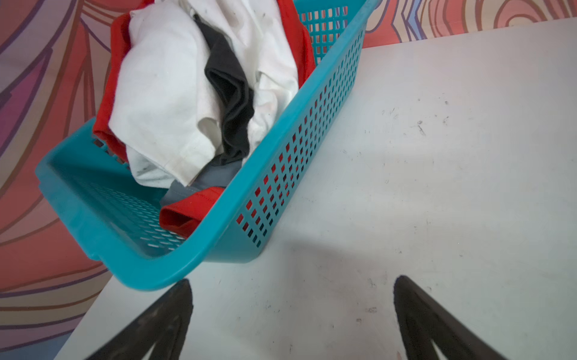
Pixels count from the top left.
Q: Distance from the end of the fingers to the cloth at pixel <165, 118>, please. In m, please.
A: 0.133
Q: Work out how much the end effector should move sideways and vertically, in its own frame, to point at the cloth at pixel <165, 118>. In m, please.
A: left 0.085 / up 0.059
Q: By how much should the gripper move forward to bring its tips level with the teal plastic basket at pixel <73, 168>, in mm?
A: 140
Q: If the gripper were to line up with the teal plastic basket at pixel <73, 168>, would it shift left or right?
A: left
